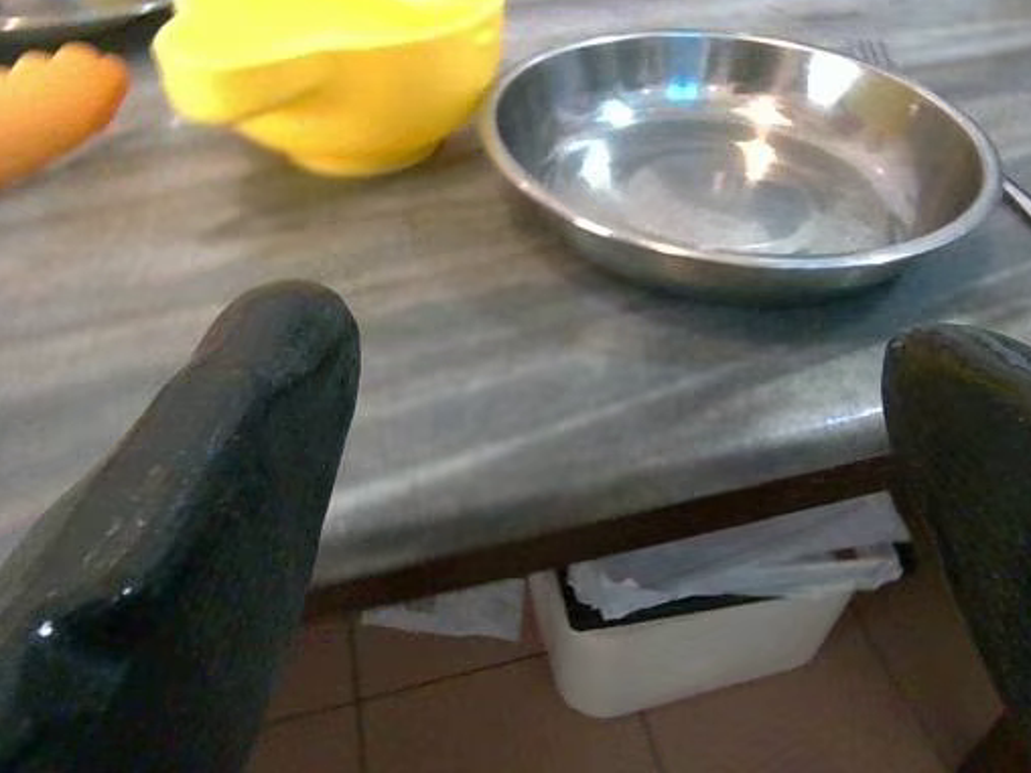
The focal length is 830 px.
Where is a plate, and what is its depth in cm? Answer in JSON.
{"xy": [737, 165], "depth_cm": 30.1}
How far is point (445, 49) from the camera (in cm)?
25.2
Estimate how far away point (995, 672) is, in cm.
7.7
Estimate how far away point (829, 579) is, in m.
0.70
